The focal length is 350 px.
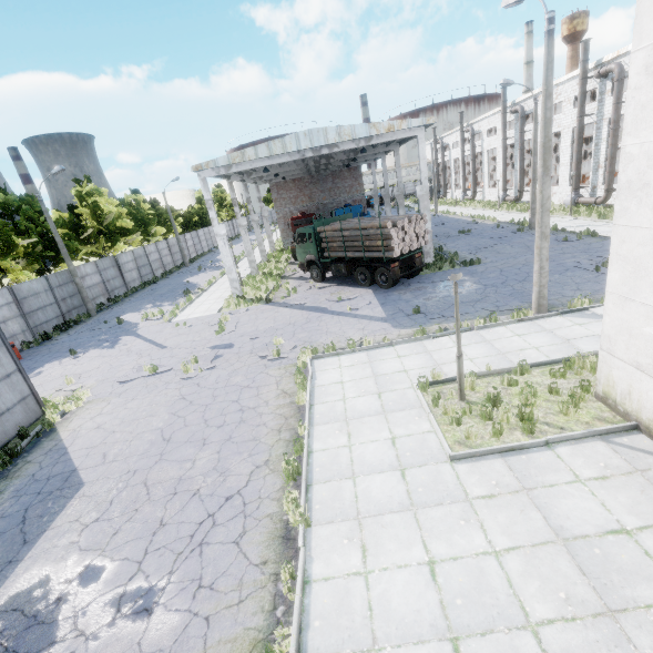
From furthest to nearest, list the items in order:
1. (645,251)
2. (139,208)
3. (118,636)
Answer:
(139,208), (645,251), (118,636)

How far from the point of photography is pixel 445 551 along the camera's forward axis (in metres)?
5.49

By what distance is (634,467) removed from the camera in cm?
624

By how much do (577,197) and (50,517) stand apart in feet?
136

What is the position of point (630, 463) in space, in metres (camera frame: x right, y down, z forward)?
(5.53, 2.50, 6.32)

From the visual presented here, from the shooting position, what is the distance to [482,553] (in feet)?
17.5

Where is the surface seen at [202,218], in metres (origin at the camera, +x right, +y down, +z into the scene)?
(-23.38, -20.24, 67.73)

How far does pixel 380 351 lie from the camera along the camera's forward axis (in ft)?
41.1

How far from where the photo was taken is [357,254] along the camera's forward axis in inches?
786

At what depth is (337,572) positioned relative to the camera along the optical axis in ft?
18.1

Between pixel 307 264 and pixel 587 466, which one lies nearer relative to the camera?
pixel 587 466

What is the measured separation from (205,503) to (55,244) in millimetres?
31697

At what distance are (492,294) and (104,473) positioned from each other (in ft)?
51.2

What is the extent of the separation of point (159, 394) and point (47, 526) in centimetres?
538

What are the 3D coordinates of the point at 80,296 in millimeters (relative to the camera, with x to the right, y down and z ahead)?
(-19189, -2314, 28027)

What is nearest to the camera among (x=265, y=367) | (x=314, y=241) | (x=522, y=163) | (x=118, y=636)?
(x=118, y=636)

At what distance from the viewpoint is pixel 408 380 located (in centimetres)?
1039

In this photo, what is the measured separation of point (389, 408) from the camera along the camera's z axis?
30.5 ft

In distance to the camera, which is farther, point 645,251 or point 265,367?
point 265,367

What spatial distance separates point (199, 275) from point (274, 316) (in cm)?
2166

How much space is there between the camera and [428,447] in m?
7.69

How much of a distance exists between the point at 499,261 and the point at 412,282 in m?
5.48
